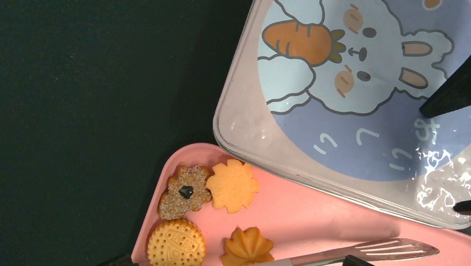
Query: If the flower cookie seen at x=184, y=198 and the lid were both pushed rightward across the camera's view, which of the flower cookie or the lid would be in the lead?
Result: the lid
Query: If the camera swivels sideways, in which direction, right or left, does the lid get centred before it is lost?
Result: right
